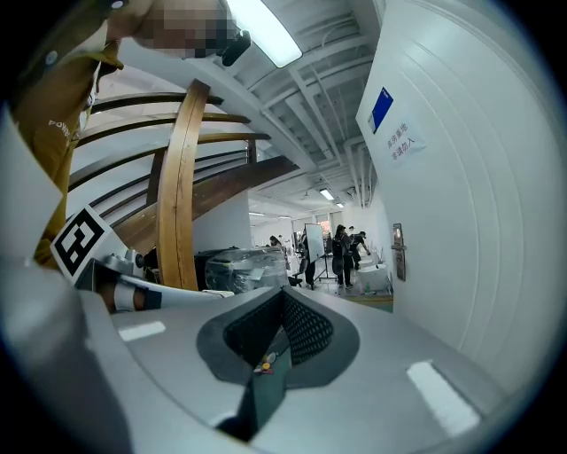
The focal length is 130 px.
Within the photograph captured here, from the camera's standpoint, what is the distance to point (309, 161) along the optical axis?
2.090m

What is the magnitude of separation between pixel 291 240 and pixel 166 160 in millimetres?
4324

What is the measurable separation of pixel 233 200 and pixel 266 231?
8.375ft

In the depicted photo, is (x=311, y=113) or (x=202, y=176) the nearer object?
(x=311, y=113)

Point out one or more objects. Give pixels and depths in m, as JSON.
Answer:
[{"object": "door lock", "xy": [398, 251], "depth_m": 0.645}]

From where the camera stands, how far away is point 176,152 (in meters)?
0.545

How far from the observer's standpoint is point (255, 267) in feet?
3.400

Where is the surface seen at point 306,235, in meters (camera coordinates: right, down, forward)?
(0.518, 0.285, 2.848)

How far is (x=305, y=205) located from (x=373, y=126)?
12.231 ft

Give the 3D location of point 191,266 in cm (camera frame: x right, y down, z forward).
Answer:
(-42.3, 20.8, 54.3)

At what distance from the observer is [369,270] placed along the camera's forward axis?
2.539m

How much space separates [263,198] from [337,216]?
277.3cm

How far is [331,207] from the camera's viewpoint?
4425 millimetres

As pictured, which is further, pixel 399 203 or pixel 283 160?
pixel 283 160

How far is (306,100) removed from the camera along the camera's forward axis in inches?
40.61

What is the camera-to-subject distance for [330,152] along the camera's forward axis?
178.1 cm

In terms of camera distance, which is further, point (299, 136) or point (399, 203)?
point (299, 136)

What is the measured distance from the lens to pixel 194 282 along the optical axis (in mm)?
534
